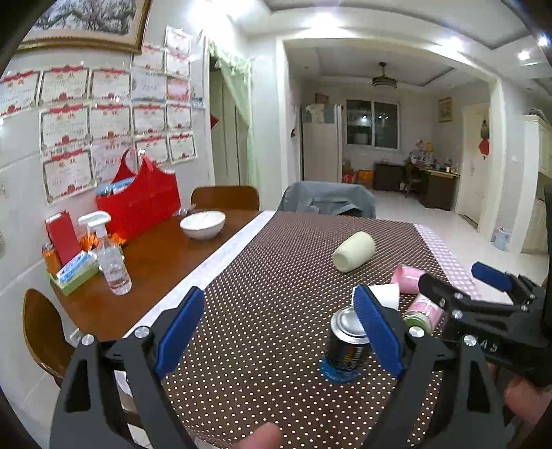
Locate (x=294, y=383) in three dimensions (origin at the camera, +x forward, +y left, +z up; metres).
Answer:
(0.256, -0.023, -0.222)

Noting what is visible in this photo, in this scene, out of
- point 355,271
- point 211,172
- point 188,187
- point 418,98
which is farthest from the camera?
point 418,98

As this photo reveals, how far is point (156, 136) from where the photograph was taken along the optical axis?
102.1 centimetres

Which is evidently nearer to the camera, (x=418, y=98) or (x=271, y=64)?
(x=271, y=64)

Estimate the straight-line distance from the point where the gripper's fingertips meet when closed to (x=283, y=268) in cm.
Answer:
42.5

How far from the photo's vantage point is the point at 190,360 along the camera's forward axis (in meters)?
0.290

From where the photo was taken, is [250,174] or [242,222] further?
[250,174]

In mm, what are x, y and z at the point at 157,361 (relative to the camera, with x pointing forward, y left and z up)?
(59, 46, -48)

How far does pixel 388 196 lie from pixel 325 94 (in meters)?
2.850

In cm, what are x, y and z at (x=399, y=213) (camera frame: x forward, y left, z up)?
(305.3, -197.0, 30.8)

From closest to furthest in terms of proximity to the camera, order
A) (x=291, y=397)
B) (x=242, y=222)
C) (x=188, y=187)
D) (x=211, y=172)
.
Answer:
(x=291, y=397) < (x=242, y=222) < (x=188, y=187) < (x=211, y=172)

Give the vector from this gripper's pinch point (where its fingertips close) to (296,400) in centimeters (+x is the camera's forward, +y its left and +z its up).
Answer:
(9.8, -2.5, -20.0)

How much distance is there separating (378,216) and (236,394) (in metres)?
3.242

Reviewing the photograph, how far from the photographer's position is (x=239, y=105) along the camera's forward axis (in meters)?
1.921

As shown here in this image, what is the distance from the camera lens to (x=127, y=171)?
861 millimetres

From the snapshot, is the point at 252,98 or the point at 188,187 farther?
the point at 252,98

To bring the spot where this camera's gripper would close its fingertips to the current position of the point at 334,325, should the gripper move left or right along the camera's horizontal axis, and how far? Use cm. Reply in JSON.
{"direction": "right", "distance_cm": 6.9}

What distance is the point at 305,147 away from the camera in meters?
3.816

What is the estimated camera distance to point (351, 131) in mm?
4580

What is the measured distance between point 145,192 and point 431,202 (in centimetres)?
430.0

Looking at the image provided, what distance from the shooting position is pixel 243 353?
312 millimetres

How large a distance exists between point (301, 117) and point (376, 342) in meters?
4.210

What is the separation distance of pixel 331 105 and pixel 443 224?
9.424 feet

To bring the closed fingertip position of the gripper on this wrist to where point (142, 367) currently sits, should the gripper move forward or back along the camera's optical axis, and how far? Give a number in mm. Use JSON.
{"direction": "back", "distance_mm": 79}

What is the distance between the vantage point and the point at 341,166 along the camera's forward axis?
12.573 ft

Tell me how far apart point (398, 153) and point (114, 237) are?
18.340 ft

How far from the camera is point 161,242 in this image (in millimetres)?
724
